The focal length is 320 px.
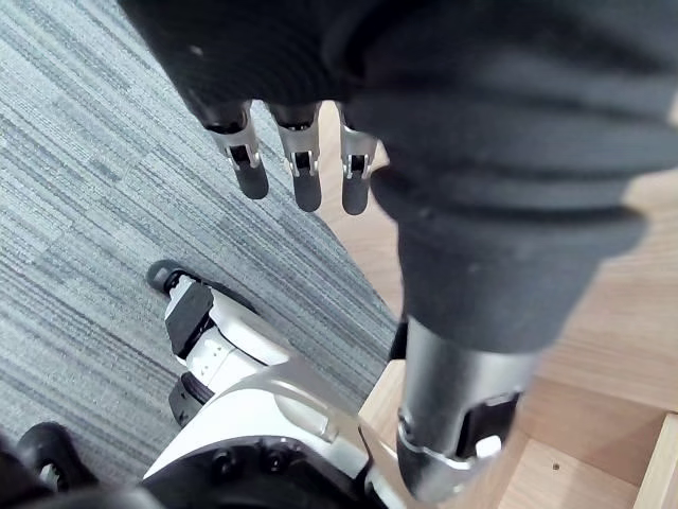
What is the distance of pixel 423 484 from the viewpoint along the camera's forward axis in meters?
0.101

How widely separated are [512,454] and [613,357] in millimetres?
440

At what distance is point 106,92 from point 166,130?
3.90 inches

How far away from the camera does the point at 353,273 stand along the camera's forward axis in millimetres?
646

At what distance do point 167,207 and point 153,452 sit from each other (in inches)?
15.34

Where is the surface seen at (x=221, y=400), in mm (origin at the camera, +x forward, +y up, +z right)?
(161, -69, -64)

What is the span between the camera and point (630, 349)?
265mm

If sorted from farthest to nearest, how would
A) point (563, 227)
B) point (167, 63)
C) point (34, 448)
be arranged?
point (34, 448), point (167, 63), point (563, 227)

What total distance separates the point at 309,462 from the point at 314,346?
481mm

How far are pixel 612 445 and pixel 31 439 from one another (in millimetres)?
757

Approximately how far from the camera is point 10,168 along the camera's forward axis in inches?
18.22

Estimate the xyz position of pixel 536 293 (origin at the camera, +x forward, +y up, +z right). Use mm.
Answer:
(52, -5, 30)

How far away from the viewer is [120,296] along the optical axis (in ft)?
1.646

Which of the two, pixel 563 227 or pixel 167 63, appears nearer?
pixel 563 227

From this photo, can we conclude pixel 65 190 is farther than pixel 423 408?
Yes

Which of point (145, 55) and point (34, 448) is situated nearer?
point (34, 448)

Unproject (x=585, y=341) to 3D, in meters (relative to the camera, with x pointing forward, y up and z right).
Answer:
(0.298, -0.074, 0.218)

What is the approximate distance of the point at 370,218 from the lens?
1.458 feet

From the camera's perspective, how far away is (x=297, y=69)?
61 mm

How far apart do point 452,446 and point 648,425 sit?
1.203 feet

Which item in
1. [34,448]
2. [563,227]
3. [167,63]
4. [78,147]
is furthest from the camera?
[78,147]

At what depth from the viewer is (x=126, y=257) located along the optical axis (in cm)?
50.8

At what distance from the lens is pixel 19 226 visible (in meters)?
0.463
